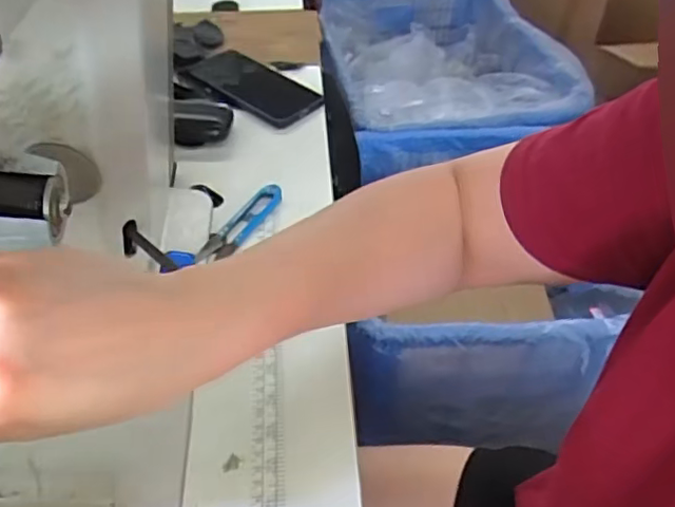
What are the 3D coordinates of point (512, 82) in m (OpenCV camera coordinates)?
(0.376, -0.367, 1.323)

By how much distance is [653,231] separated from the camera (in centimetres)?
30.6

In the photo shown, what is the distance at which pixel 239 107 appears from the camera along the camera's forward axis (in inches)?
28.08

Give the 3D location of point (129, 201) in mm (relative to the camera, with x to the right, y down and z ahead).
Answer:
(-143, -36, 423)

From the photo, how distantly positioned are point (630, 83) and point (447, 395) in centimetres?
134.7

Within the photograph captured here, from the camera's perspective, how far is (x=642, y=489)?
264mm

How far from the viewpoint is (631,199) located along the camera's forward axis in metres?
0.31

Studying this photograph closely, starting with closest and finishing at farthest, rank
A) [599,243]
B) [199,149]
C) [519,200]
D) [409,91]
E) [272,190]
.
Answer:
[599,243] < [519,200] < [272,190] < [199,149] < [409,91]

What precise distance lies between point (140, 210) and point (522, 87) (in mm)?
1046

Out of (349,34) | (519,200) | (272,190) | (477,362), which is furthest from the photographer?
(349,34)

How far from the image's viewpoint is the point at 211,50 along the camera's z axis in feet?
2.77

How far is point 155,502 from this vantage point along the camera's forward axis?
15.19 inches

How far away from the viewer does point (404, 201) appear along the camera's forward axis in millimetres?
383

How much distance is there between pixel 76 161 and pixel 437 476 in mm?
433

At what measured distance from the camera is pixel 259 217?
57.8 centimetres

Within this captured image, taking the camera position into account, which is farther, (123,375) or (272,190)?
(272,190)

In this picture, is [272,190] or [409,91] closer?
[272,190]

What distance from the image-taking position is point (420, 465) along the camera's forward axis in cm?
60.7

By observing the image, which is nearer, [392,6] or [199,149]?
[199,149]

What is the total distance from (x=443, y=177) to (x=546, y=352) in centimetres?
39.5

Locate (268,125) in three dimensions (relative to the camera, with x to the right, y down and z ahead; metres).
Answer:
(-0.078, -0.144, 0.690)

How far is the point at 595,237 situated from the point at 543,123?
850 millimetres

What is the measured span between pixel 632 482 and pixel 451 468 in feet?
1.15
